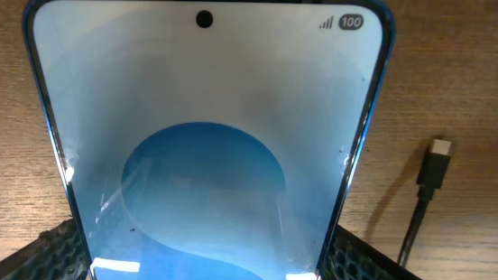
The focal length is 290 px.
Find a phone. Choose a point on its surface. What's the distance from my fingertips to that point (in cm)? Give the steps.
Where the fingertips would meet: pixel (206, 237), depth ~ 9.5 cm
Phone: pixel (207, 87), depth ~ 6.4 cm
Forward = object depth - fingertip depth = 6.4 - 9.5 = -3.1 cm
Right of the fingertips ~ 0.1 cm
Down from the fingertips ~ -4.4 cm
Straight-line distance = sqrt(forward**2 + right**2 + down**2) = sqrt((-3.1)**2 + 0.1**2 + (-4.4)**2) = 5.4 cm
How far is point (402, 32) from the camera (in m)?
0.128
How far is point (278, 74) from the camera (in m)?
0.062
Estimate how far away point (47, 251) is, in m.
0.073
